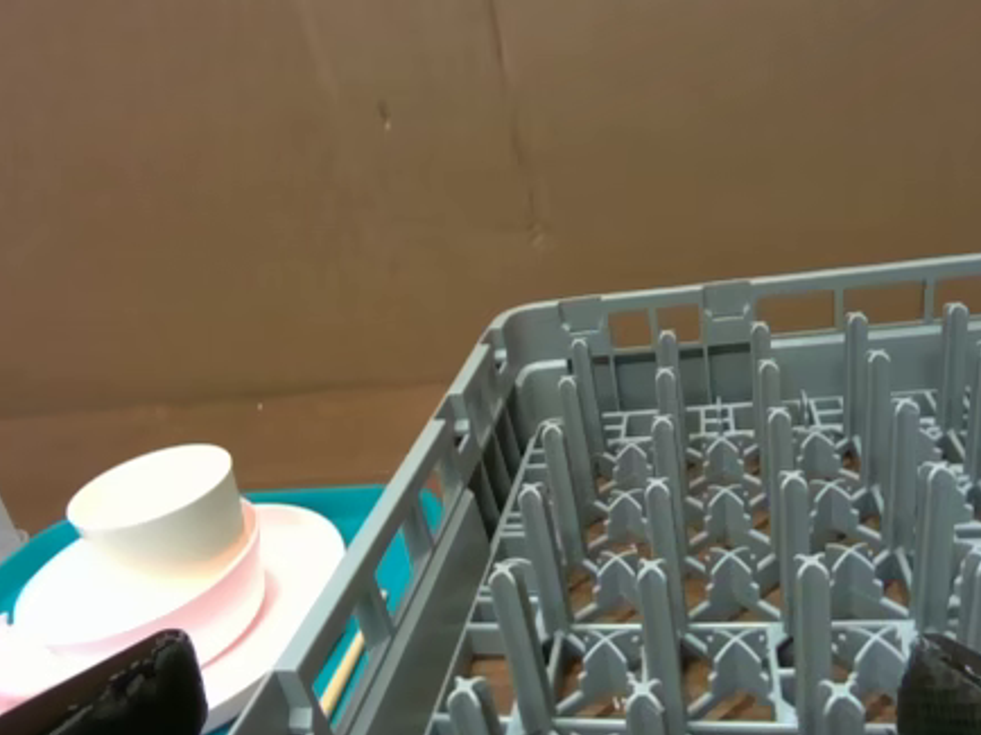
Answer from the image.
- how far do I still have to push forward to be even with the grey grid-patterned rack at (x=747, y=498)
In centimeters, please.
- ~28.5 cm
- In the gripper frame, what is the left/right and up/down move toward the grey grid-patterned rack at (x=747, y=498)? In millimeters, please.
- 111 mm right / 150 mm down
